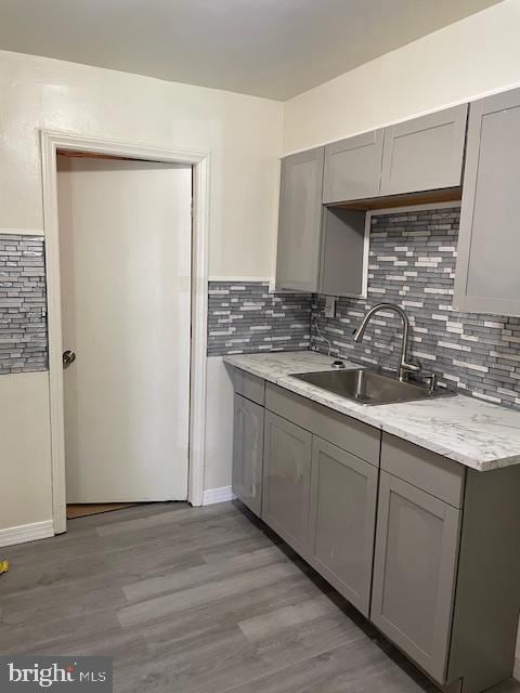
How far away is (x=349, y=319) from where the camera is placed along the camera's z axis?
9.66ft

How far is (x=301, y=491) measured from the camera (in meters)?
2.41

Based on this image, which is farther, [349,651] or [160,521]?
[160,521]

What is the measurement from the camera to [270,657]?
1938 mm

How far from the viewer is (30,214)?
246 cm

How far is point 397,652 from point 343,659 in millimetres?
220

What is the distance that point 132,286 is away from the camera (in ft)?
9.38

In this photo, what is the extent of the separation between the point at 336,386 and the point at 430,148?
4.00 feet

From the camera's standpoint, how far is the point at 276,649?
1983mm

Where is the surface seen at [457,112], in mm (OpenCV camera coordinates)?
(714, -848, 1857)

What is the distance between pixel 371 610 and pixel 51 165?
241 centimetres

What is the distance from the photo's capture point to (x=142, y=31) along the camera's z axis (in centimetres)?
212

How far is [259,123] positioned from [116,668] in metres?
2.72

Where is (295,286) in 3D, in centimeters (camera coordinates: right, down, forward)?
(20, -34, 287)

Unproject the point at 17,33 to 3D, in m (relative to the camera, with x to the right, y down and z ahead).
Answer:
(-1.01, -1.31, 2.15)

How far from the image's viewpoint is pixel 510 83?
176 centimetres

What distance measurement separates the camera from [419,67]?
83.7 inches

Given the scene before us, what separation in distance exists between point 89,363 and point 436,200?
77.5 inches

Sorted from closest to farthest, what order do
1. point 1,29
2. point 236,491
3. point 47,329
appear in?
point 1,29 < point 47,329 < point 236,491

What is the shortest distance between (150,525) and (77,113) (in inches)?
86.1

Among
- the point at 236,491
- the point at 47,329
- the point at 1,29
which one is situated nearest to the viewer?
the point at 1,29

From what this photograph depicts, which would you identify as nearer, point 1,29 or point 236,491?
point 1,29

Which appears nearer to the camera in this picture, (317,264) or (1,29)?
(1,29)
